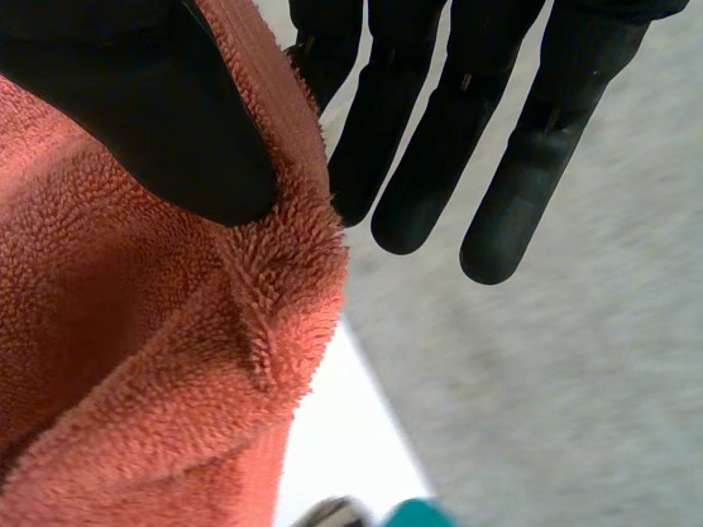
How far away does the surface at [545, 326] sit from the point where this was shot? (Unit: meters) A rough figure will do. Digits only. 0.62
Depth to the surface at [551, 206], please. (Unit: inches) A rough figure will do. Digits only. 24
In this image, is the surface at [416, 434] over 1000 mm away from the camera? nope
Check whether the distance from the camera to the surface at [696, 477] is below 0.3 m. nope
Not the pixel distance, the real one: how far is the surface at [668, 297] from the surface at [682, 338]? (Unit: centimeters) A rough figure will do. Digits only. 5
